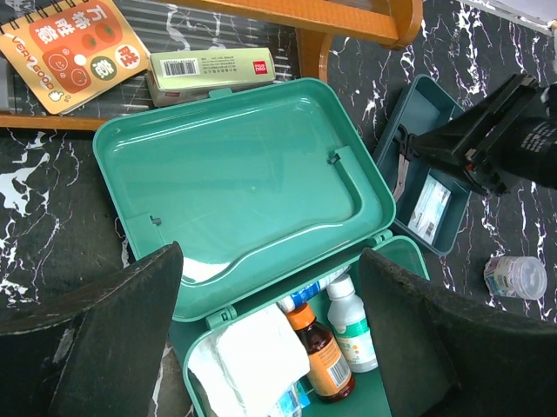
**Using the usual image convention with the origin at the top-left corner, which has a greater row index: the brown bottle at (332, 378) or the white bottle at (346, 313)?**
the brown bottle

**If the lid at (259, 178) drifted to the left in the image and the white bottle at (346, 313) didn't move, would the two get closer horizontally?**
no

**If this photo were flipped horizontally, left to right, would the white bottle at (346, 313) be on the right or left side of the lid?**
left

**With image rows numbered from the top starting at zero, is the row number of the brown bottle at (332, 378) larger than that of the white bottle at (346, 313)?**
yes

